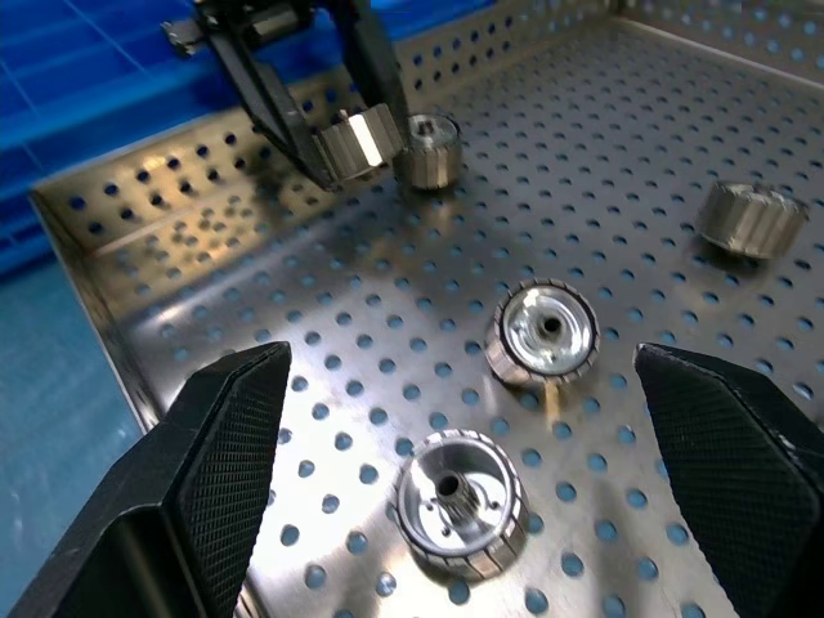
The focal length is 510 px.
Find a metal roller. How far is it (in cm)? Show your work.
Location: (751, 219)
Edge pixels: (736, 253), (768, 186)
Size in pixels = √((768 − 736)² + (253 − 186)²) = 74 px
True size ≈ 3.2 cm
Depth = focal length × true size / size in pixels = 510 × 3.2 / 74 = 22.1 cm
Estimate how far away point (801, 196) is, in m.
0.244
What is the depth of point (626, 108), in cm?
30.1
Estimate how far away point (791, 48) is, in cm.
31.6
